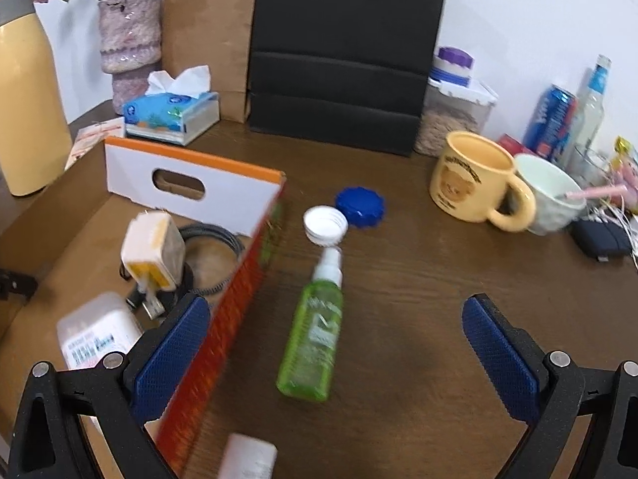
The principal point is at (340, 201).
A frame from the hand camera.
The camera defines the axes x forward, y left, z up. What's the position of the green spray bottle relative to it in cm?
(18.4, 1.4, -8.0)
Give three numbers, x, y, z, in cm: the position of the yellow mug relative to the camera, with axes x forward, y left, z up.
(30.5, -15.4, 3.1)
